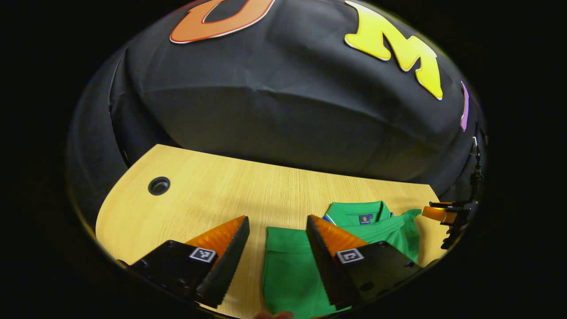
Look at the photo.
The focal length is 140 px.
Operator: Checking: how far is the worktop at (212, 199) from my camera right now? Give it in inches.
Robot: roughly 9 in
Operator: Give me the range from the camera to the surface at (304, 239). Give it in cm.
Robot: roughly 19 cm
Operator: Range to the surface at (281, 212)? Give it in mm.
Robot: roughly 233 mm
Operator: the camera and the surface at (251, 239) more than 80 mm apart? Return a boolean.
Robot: true
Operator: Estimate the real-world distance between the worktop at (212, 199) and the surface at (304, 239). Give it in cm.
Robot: roughly 18 cm
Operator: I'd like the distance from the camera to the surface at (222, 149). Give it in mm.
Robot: roughly 335 mm
